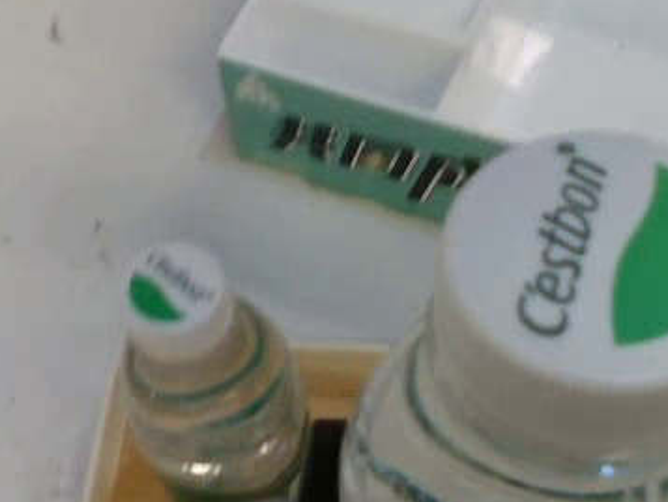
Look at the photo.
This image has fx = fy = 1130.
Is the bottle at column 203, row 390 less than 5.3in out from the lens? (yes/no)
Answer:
no
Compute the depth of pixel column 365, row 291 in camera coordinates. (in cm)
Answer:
53.0cm
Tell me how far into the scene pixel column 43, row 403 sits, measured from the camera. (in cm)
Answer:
51.4cm
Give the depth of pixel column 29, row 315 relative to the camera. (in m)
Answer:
0.539m
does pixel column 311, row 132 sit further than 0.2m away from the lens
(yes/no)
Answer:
yes
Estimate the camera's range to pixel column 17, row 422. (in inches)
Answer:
20.1in
